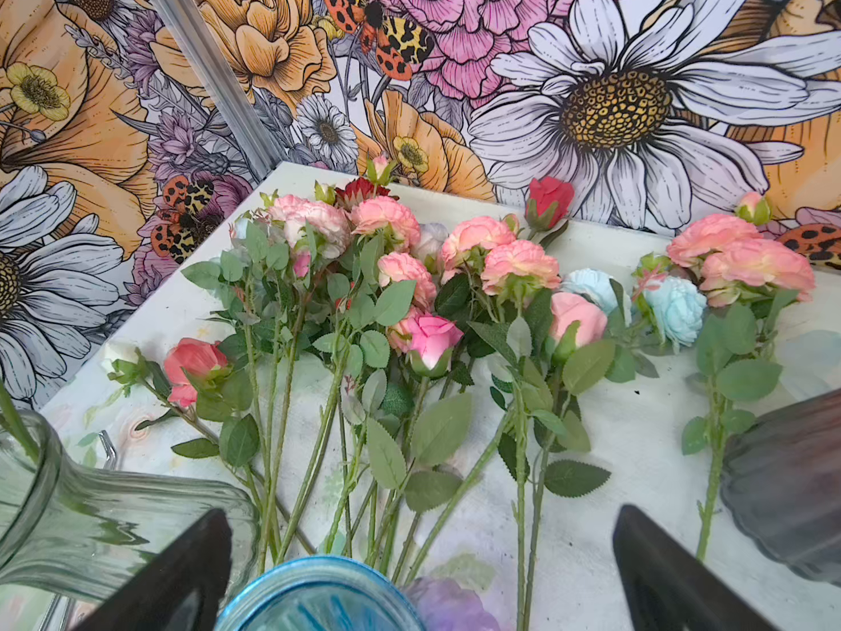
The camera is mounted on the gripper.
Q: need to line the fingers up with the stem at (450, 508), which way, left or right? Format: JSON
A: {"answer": "right"}
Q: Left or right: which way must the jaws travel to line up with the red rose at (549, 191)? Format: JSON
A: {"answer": "right"}
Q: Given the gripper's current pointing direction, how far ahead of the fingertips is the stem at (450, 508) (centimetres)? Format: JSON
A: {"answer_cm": 16.6}
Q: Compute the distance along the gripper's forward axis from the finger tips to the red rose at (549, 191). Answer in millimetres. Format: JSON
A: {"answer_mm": 412}
